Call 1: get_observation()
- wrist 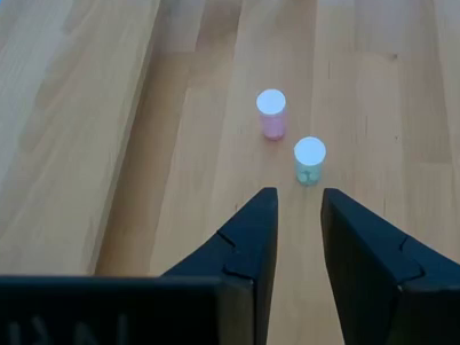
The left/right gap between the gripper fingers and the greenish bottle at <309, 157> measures 2.5 cm right.
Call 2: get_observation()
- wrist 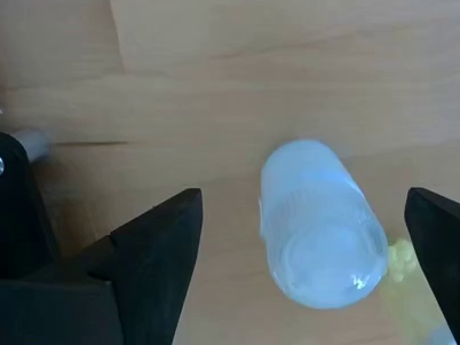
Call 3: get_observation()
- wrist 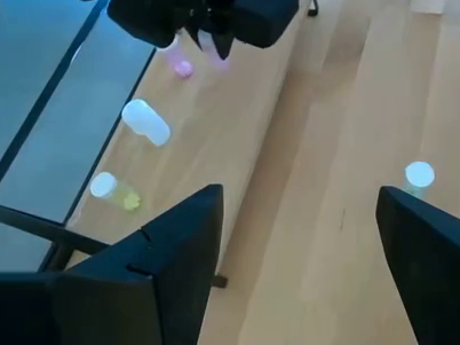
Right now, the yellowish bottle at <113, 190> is 32.0 cm from the gripper tips.
